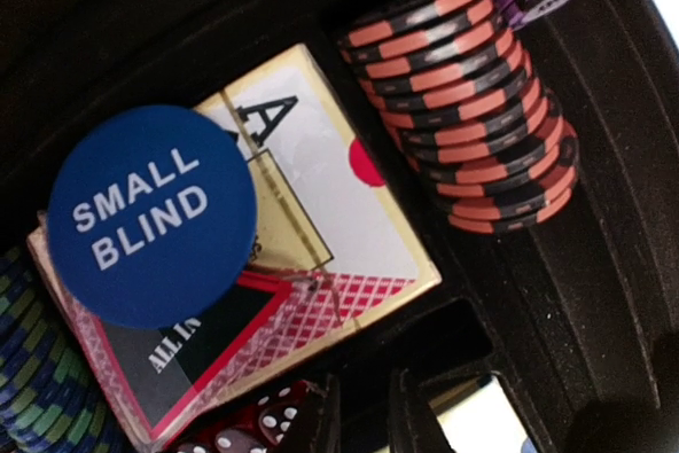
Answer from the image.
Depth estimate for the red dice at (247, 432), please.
90 millimetres
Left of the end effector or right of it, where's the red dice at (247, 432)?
left
